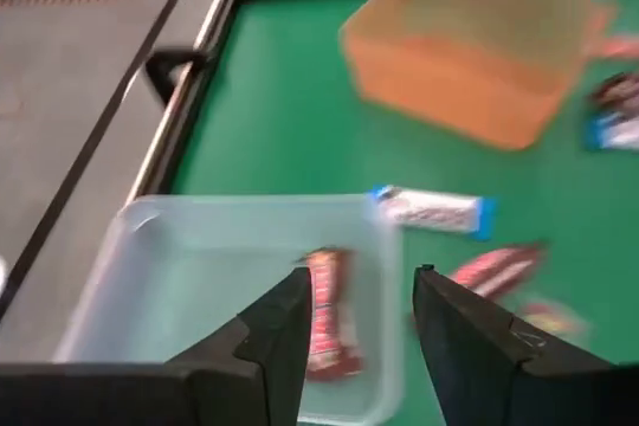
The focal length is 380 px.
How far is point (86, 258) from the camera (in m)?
1.35
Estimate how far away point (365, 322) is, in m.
0.26
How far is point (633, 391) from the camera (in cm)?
3.8
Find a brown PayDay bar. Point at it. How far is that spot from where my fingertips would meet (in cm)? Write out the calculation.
Where the fingertips would meet: at (364, 283), depth ≈ 11.0 cm
Brown PayDay bar: at (334, 361), depth ≈ 23.0 cm
Forward = object depth − fingertip depth = 23.0 − 11.0 = 12.0 cm
Right of the fingertips ≈ -0.7 cm
Down from the fingertips ≈ 6.8 cm
Distance = √(forward² + right² + down²) = √(12.0² + (-0.7)² + 6.8²) = 13.8 cm
